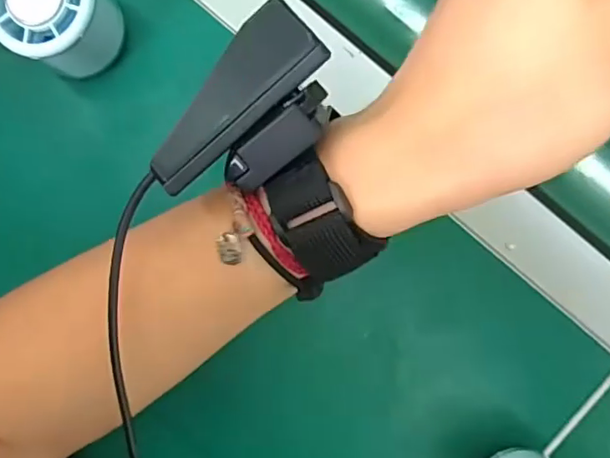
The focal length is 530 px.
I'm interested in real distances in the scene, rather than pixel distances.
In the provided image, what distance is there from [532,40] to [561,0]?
1.1 cm

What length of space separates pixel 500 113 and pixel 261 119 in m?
0.070

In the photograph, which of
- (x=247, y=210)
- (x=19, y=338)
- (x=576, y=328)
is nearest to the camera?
(x=247, y=210)

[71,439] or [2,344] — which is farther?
[71,439]

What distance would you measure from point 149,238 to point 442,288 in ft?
0.661

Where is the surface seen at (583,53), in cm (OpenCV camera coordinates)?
(6.9, -4.6, 14.4)

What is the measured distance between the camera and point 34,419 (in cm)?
22.4

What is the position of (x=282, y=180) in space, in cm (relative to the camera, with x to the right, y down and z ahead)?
(-0.9, -1.7, 17.7)

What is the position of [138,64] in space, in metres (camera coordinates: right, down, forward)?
(-0.106, -0.103, 0.313)

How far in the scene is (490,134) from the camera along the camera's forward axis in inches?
6.30

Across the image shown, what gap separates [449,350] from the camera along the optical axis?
346 millimetres

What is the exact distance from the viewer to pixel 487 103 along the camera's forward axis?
0.519 feet

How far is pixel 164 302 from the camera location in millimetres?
212

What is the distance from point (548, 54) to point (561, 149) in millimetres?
26

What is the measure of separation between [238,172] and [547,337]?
247mm

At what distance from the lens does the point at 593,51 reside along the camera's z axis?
143 mm

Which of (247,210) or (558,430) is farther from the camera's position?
(558,430)

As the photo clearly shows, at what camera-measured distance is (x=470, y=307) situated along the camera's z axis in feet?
1.121

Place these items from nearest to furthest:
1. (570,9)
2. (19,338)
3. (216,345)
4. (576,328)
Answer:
(570,9)
(19,338)
(216,345)
(576,328)

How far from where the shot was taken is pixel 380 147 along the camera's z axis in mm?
176

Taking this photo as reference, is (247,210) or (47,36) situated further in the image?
(47,36)

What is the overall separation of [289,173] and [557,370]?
0.814ft

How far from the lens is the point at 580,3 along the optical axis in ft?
0.470
